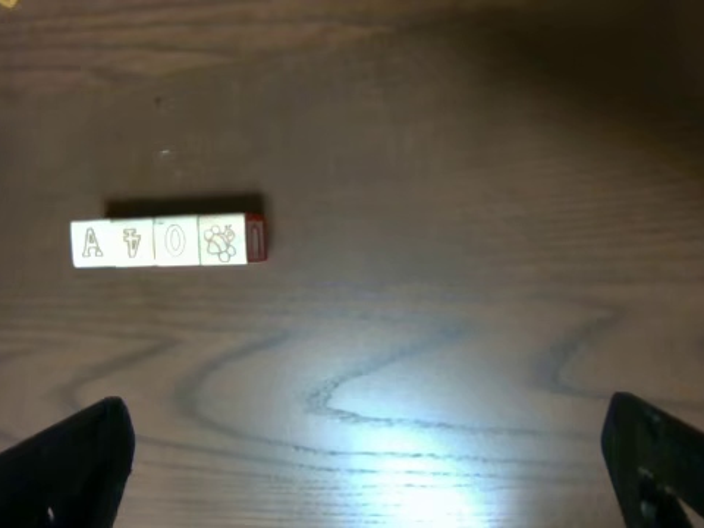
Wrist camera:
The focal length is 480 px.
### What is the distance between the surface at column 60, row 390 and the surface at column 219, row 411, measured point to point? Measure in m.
0.127 m

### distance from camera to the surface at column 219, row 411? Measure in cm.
32.0 cm

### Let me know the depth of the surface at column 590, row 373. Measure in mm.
267 mm

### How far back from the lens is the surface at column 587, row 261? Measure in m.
0.264 m

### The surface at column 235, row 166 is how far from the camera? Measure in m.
0.308 m

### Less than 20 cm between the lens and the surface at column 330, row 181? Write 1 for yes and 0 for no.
0

